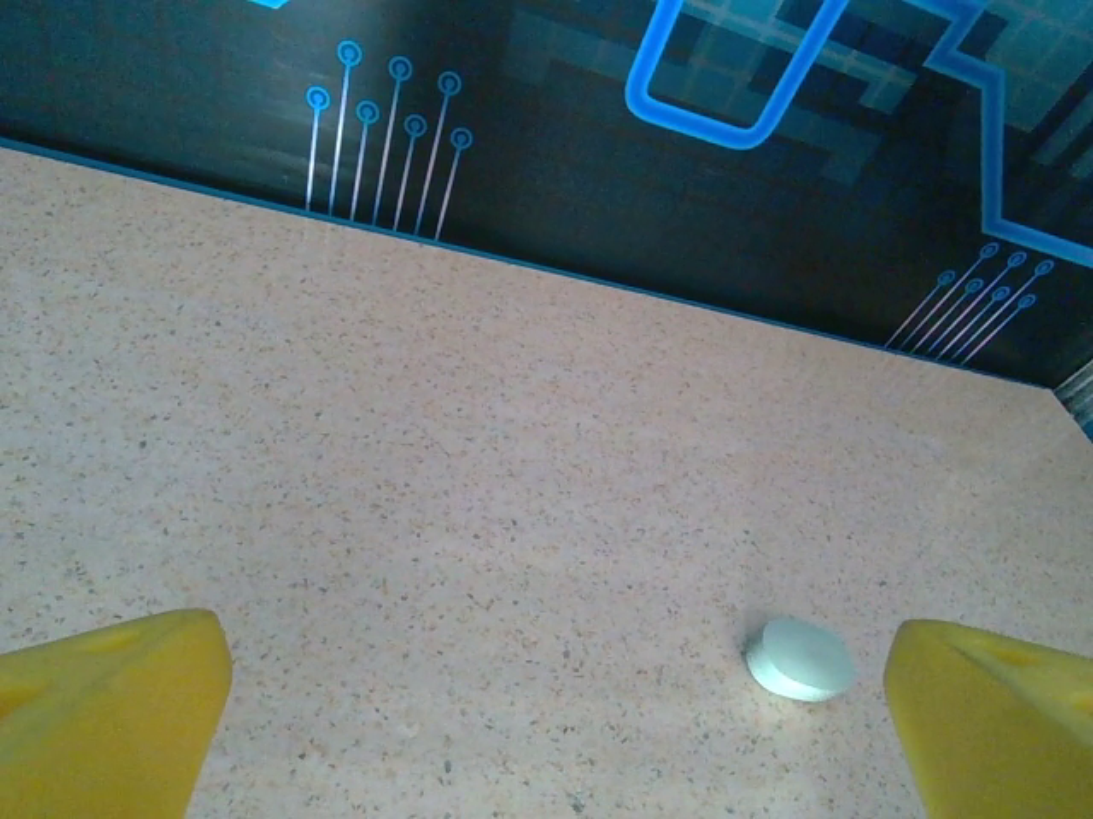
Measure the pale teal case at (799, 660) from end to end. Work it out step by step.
Actual span ≈ 6.2 cm
Edges: (745, 645), (854, 675)
Span in pixels = √((854 - 745)² + (675 - 645)²) = 113 px
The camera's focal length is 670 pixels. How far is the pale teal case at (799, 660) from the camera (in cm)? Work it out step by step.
Distance = focal length × actual span / span in pixels = 670 × 6.2 / 113 = 36.8 cm
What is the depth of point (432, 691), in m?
0.324
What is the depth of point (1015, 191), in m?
0.601
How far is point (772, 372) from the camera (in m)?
0.608
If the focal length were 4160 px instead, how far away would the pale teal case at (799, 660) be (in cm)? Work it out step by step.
Distance = focal length × actual span / span in pixels = 4160 × 6.2 / 113 = 228.2 cm
